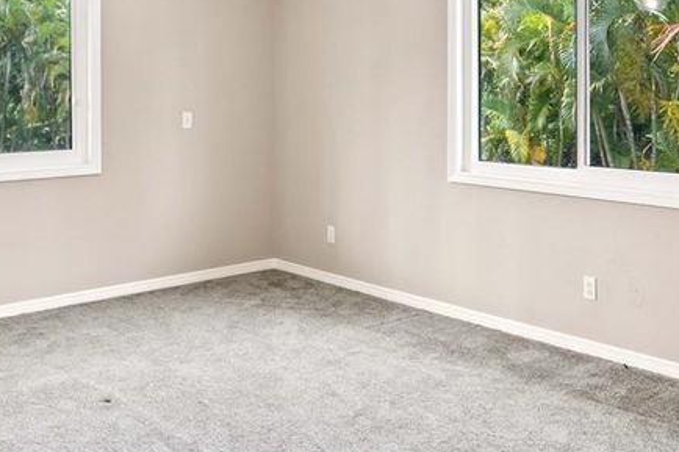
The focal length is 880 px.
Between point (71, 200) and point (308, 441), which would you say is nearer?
point (308, 441)

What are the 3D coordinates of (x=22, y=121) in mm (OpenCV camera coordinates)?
(-1920, -647, 5358)

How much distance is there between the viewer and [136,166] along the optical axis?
579cm

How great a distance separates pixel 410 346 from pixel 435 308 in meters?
0.71

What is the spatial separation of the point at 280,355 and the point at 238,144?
211 centimetres

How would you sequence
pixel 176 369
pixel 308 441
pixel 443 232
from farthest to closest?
pixel 443 232 → pixel 176 369 → pixel 308 441

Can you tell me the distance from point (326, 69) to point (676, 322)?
2.86m

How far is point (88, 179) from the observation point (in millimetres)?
5581

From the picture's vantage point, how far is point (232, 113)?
6223 mm

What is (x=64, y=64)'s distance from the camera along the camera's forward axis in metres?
5.48

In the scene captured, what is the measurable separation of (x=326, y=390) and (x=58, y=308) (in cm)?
212

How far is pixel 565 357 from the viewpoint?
4.57 m

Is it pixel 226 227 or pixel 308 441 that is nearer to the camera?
pixel 308 441

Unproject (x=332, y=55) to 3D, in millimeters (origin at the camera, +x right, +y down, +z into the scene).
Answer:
(-48, -1166, 5913)

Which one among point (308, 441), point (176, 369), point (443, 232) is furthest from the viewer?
point (443, 232)

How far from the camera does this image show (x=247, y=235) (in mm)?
6436

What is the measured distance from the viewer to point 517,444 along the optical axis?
3.52 meters

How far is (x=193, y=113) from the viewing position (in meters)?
6.02

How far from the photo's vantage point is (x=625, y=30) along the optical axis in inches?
172

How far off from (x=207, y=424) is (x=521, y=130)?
240 centimetres

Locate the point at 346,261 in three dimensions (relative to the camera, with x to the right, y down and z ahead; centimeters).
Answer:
(5, 22, 606)

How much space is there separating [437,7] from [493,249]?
58.1 inches
